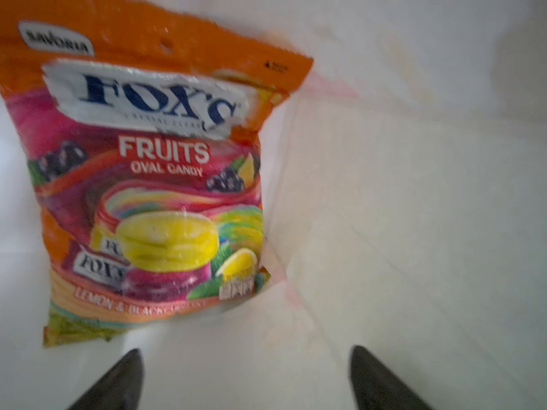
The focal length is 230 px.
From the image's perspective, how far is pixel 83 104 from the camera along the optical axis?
0.376 feet

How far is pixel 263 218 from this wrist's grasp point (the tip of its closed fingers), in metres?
0.120

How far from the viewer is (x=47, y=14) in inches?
3.66

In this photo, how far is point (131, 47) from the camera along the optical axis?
11.2 cm

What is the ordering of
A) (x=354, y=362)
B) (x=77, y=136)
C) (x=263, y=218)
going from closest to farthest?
(x=354, y=362) < (x=77, y=136) < (x=263, y=218)

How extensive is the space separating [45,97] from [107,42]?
0.042 m

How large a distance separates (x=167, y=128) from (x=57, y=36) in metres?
0.058

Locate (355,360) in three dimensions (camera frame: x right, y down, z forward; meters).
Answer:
(0.031, 0.056, 0.088)

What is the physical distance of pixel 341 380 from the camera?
0.156 m

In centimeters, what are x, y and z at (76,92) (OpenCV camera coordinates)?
(-10.2, -5.4, 11.1)

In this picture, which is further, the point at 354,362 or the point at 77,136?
the point at 77,136

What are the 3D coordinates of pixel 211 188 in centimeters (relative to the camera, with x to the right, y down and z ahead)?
(-4.5, -1.1, 16.1)

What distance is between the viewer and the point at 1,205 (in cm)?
12.9

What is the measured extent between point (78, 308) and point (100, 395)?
3.95 inches

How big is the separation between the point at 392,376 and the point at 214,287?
0.122 m

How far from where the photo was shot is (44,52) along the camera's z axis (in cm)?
10.0

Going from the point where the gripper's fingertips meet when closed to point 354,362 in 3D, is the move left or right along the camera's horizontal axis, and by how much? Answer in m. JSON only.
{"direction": "right", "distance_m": 0.043}

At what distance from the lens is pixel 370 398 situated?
0.077 m

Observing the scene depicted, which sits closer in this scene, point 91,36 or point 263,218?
point 91,36

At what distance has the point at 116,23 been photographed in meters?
0.104

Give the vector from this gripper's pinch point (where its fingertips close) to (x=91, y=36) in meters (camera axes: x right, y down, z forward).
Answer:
(-0.073, -0.131, 0.014)

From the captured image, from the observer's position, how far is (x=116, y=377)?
0.217 ft

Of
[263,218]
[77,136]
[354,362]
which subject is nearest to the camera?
[354,362]

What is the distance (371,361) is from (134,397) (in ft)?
0.280

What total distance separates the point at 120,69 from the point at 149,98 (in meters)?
0.017
